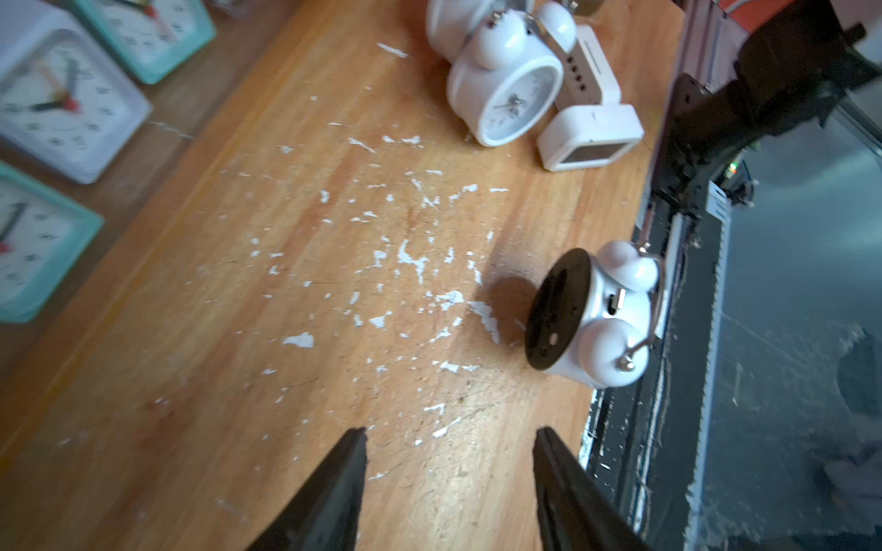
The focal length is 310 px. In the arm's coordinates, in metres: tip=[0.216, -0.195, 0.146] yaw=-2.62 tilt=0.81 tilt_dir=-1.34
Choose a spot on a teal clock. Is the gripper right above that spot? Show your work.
Teal clock: at (151, 33)
Spot straight below the gripper: (392, 400)
Offset right in the image ≈ -0.160 m
Offset up in the image ≈ 0.204 m
Image right, in the arm's axes = (cos(yaw), sin(yaw)) = (cos(-2.62), sin(-2.62)) = (-0.867, -0.498)
Image up, in the arm's axes = (-sin(yaw), cos(yaw)) = (0.498, -0.867)
Move = offset right · image right + offset up · image up = -0.160 · (-0.867, -0.498) + 0.204 · (0.498, -0.867) = (0.240, -0.097) m
Target = tip + move = (0.216, -0.195) + (0.240, -0.097) = (0.456, -0.292) m
Length of the move = √(0.240² + (-0.097)²) = 0.259 m
Lined up (within 0.02 m)? 0.259 ≥ 0.02, so no
